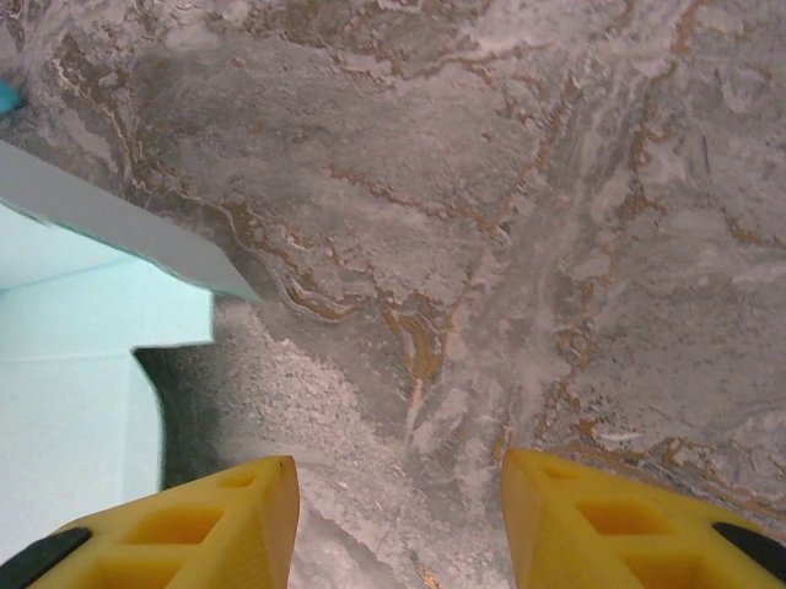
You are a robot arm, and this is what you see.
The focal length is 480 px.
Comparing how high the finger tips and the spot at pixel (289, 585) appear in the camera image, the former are higher.
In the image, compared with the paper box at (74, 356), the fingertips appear lower.
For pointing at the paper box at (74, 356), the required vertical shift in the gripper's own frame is down.
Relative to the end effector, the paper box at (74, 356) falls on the left.
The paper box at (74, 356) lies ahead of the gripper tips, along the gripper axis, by 5 inches.
